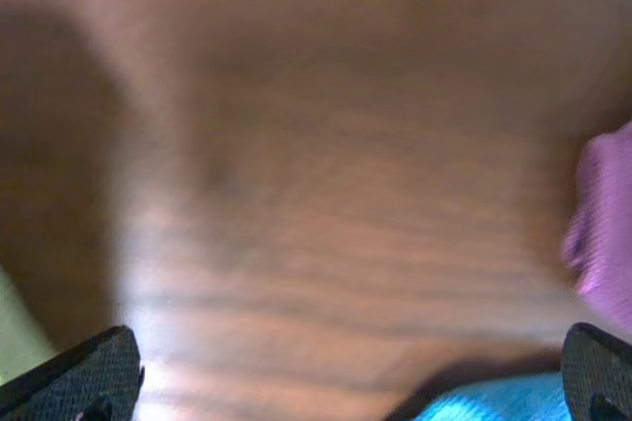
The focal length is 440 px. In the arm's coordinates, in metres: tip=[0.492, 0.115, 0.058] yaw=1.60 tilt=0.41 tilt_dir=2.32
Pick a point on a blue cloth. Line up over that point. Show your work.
Blue cloth: at (508, 410)
Spot straight below the gripper: (285, 267)
Error right in the image ≈ 0.087 m
Error up in the image ≈ -0.066 m
Image right, in the arm's axes = (cos(yaw), sin(yaw)) = (cos(1.60), sin(1.60)) = (-0.029, 1.000)
Image up, in the arm's axes = (-sin(yaw), cos(yaw)) = (-1.000, -0.029)
Move = error right * image right + error up * image up = 0.087 * (-0.029, 1.000) + (-0.066) * (-1.000, -0.029) = (0.063, 0.089) m
New position = tip + move = (0.492, 0.115) + (0.063, 0.089) = (0.555, 0.204) m
Distance to move = sqrt(0.063^2 + 0.089^2) = 0.109 m
Lined up to begin with (within 0.02 m)? 0.109 >= 0.02, so no
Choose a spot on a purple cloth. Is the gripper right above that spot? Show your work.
Purple cloth: at (613, 241)
Spot straight below the gripper: (285, 267)
Error right in the image ≈ 0.131 m
Error up in the image ≈ 0.004 m
Image right, in the arm's axes = (cos(yaw), sin(yaw)) = (cos(1.60), sin(1.60)) = (-0.029, 1.000)
Image up, in the arm's axes = (-sin(yaw), cos(yaw)) = (-1.000, -0.029)
Move = error right * image right + error up * image up = 0.131 * (-0.029, 1.000) + 0.004 * (-1.000, -0.029) = (-0.008, 0.131) m
New position = tip + move = (0.492, 0.115) + (-0.008, 0.131) = (0.484, 0.246) m
Distance to move = sqrt((-0.008)^2 + 0.131^2) = 0.131 m
Lined up (within 0.02 m)? 0.131 >= 0.02, so no
